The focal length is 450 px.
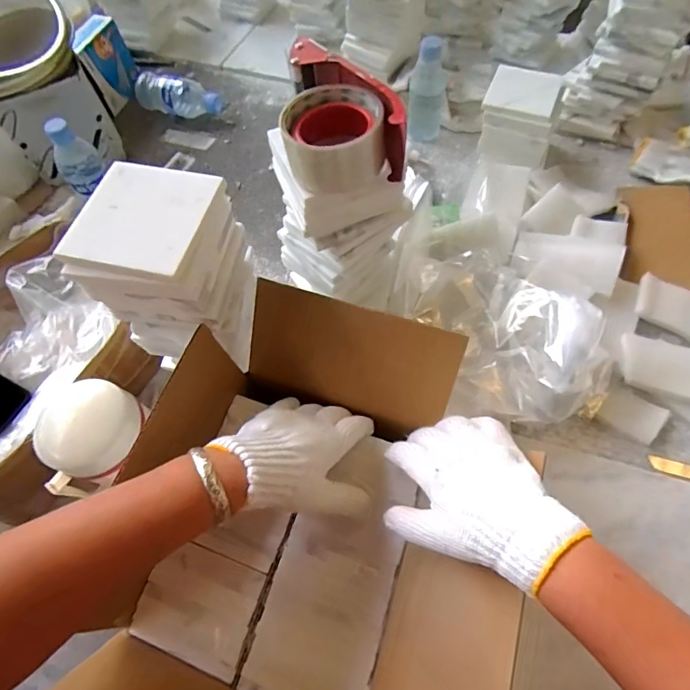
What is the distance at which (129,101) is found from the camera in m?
0.833

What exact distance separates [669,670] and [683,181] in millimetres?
693

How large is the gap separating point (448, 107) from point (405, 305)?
42.5cm

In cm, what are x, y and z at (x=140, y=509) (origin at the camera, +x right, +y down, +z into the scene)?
(-12.9, 10.4, 28.2)

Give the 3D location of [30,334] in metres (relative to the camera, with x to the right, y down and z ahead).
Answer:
(-0.410, -0.014, 0.583)

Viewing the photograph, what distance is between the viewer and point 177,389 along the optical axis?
0.378 metres

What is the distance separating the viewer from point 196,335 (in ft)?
1.279

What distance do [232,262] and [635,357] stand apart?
0.492 metres

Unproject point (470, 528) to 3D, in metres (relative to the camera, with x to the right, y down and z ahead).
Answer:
(0.085, 0.124, 0.302)

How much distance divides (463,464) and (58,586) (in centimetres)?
26.6

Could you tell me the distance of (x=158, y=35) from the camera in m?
0.927

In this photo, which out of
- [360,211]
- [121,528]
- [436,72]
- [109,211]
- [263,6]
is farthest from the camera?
[263,6]

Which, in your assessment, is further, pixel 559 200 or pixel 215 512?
pixel 559 200

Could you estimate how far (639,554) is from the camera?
475mm

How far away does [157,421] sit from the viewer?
1.190 ft

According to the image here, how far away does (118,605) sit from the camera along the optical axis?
1.166ft

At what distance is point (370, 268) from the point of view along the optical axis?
0.546 meters

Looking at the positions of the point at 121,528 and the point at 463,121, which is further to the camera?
the point at 463,121

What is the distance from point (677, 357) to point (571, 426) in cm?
16.1

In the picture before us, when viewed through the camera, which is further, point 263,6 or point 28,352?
point 263,6

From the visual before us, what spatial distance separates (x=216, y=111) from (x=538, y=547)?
0.838m

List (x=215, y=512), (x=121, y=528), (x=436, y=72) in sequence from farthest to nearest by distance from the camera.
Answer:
1. (x=436, y=72)
2. (x=215, y=512)
3. (x=121, y=528)

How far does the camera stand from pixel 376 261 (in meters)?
0.541
